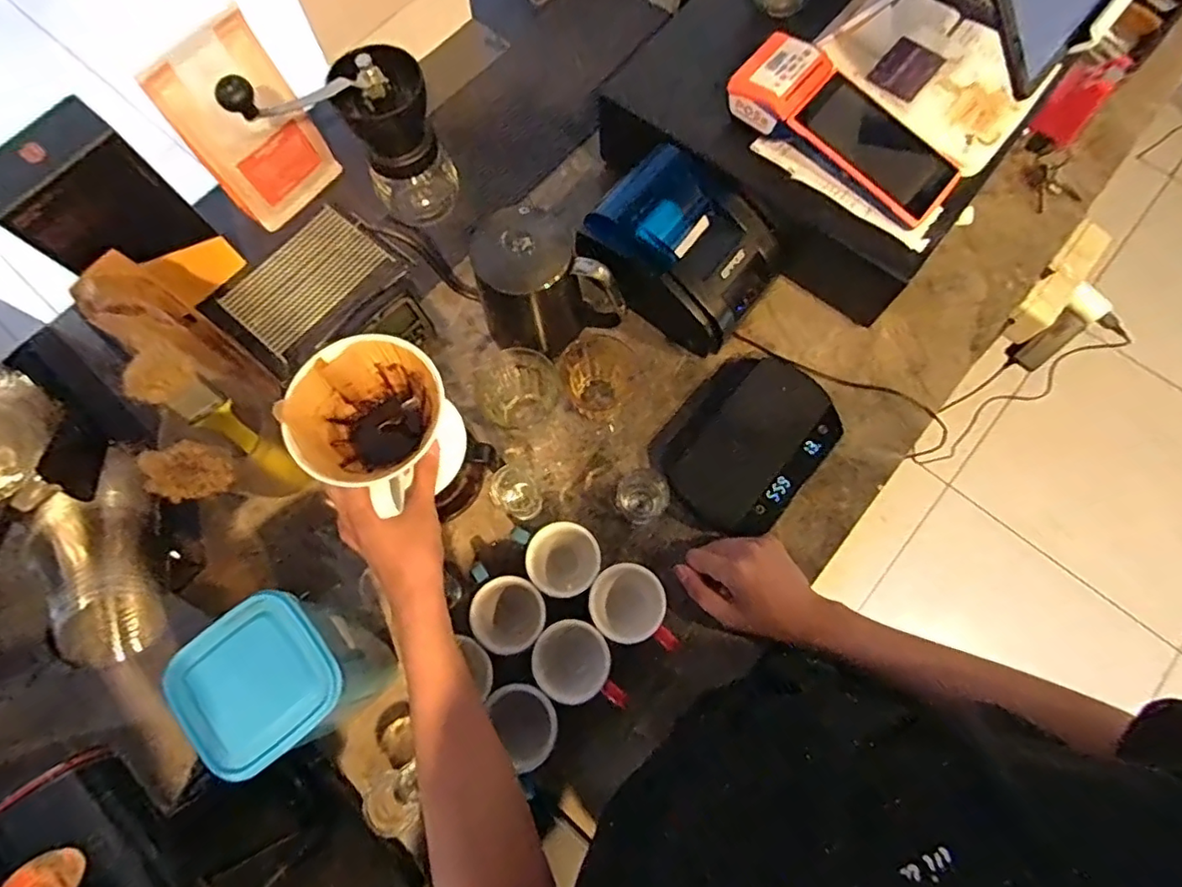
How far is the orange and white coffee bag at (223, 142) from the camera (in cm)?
61.6
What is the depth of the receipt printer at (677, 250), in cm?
61.0
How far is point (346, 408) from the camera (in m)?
0.419
